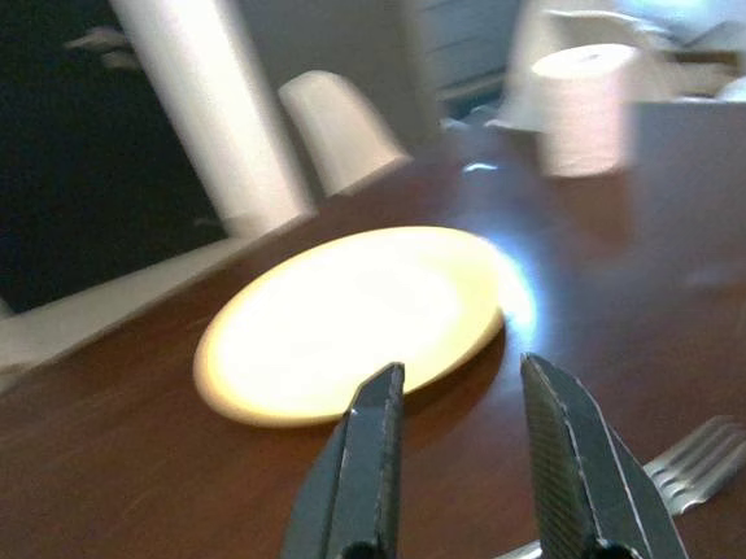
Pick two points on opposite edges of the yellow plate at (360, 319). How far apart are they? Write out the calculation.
True size ≈ 21.5 cm
Endpoints: (194, 381), (497, 269)
Size in pixels = √((497 − 194)² + (381 − 269)²) = 323 px
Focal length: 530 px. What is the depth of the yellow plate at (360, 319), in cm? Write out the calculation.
Distance = focal length × true size / size in pixels = 530 × 21.5 / 323 = 35.3 cm
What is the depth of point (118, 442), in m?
0.320
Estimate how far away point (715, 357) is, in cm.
26.2
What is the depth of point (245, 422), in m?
0.304
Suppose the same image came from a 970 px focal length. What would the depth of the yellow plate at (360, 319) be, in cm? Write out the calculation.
Distance = focal length × true size / size in pixels = 970 × 21.5 / 323 = 64.6 cm
